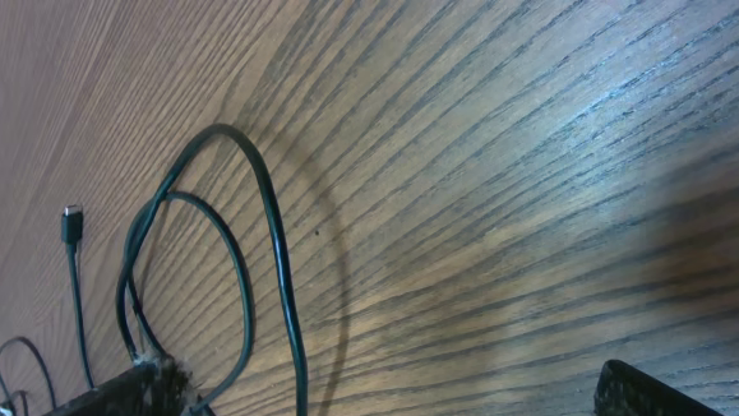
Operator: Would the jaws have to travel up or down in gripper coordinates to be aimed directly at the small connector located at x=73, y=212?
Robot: down
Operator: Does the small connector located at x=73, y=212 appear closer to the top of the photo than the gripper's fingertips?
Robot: yes
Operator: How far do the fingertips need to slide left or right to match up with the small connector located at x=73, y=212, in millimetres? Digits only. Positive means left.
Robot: 241
